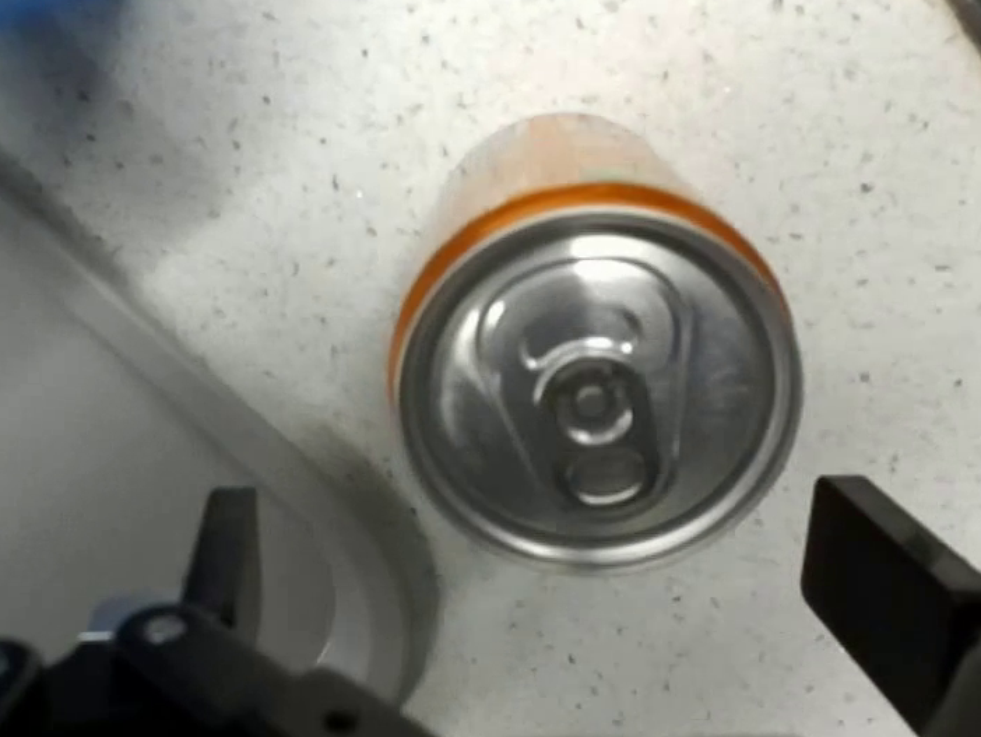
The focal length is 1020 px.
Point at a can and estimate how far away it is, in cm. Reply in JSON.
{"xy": [596, 381], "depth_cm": 13.6}
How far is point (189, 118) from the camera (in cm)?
23.4
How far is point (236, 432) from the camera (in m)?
0.247
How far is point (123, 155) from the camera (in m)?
0.240
